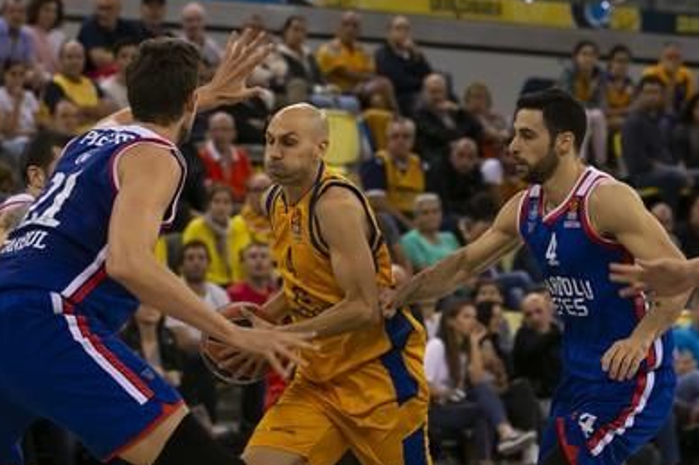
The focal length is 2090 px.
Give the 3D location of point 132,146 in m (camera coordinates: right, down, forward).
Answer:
(-0.63, -0.25, 6.02)

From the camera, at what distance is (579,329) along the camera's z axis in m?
7.45

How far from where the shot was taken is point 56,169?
20.5 ft

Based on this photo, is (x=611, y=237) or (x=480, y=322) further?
(x=480, y=322)

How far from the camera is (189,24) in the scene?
17.4m

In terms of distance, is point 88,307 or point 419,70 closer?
point 88,307

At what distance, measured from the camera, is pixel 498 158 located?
64.4ft

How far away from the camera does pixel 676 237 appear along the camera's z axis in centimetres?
1874

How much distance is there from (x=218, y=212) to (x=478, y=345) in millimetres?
2192

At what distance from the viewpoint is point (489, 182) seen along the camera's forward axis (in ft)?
61.3

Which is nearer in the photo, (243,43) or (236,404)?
(243,43)

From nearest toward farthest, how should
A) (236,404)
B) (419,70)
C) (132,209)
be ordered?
1. (132,209)
2. (236,404)
3. (419,70)

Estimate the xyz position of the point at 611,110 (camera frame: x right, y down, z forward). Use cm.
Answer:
(260, -121, 2071)

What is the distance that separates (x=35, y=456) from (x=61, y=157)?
8.14 m

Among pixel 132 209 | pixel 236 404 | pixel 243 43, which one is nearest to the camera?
pixel 132 209

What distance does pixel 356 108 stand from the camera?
18.8 m

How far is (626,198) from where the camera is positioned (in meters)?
7.29

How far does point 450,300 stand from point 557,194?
860 cm

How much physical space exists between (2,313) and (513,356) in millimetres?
10490

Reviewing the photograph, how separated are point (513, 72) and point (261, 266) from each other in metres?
9.00

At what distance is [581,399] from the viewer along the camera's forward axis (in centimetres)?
736

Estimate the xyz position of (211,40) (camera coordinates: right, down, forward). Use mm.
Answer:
(-1306, -1815, 19780)

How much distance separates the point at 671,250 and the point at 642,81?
13460mm
